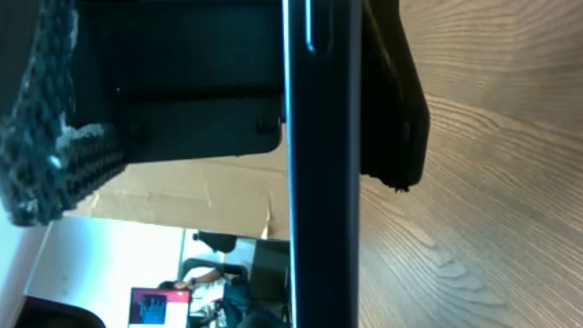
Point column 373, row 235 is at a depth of 69 cm.
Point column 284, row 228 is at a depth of 98 cm.
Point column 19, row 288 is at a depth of 27 cm.
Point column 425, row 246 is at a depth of 53 cm.
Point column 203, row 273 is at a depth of 382 cm.
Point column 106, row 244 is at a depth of 393 cm.
